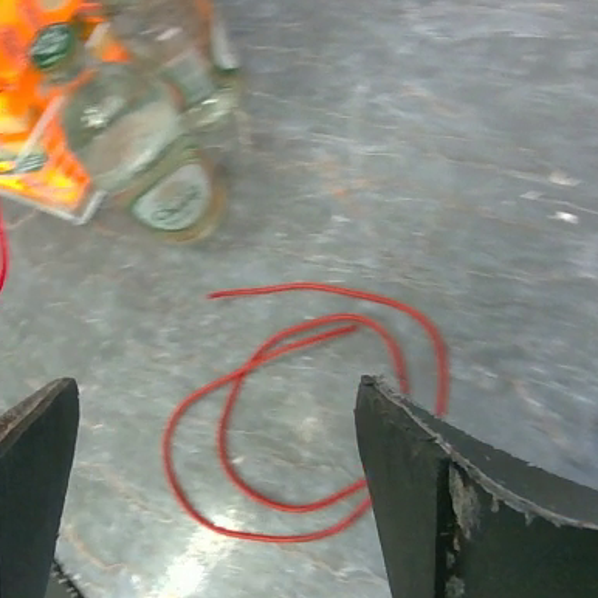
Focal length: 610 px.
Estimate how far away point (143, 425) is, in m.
0.390
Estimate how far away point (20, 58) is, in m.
0.366
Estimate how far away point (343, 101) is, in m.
0.419
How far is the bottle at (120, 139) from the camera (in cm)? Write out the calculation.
Actual size ~ 6.9 cm
Opposite edges: (90, 183), (160, 83)
Size in the image = sqrt((160 - 90)**2 + (183 - 83)**2) = 122 px
Depth = focal length * actual size / size in the image = 610 * 6.9 / 122 = 34.5 cm
